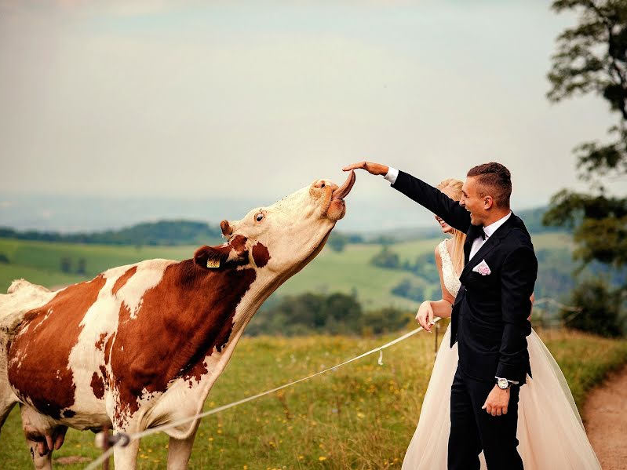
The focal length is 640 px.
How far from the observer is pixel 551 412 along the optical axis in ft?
13.9

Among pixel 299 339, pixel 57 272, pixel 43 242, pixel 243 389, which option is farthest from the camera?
pixel 43 242

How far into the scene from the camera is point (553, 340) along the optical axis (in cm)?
1362

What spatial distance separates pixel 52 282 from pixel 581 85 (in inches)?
1471

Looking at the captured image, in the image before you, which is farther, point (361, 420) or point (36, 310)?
point (361, 420)

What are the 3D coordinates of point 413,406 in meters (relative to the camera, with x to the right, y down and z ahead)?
(1.17, 2.01, 7.43)

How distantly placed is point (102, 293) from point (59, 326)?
430mm

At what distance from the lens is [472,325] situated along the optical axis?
370 centimetres

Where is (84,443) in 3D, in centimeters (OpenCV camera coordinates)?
(-276, 251, 768)

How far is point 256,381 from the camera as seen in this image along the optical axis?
1063 cm

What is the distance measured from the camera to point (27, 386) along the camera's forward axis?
15.1 feet

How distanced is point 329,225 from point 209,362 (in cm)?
120

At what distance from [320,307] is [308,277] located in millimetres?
24769

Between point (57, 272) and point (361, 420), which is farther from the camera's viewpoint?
point (57, 272)

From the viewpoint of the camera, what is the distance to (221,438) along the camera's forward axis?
7.52 meters

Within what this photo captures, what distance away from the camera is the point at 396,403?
8144 mm

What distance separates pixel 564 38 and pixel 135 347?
27.0m

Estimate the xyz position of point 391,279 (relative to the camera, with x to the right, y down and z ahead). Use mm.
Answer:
(7957, 4581, 64973)

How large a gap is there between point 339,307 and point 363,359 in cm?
3398

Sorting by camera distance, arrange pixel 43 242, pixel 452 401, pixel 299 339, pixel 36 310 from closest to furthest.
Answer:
1. pixel 452 401
2. pixel 36 310
3. pixel 299 339
4. pixel 43 242

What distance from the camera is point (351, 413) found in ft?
26.9

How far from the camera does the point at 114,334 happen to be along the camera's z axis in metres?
4.11

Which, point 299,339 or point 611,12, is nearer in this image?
point 299,339
